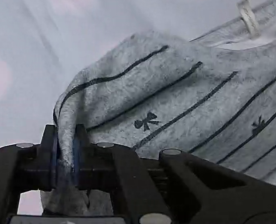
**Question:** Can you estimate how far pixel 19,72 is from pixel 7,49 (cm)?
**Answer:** About 4.5 centimeters

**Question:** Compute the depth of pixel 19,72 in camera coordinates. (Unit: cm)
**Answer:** About 34.3 centimeters

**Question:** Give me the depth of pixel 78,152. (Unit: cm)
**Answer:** About 11.3 centimeters

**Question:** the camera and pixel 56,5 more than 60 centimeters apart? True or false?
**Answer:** False

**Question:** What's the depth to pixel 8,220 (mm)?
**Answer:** About 62 millimeters

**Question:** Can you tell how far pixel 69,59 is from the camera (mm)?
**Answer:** About 351 millimeters

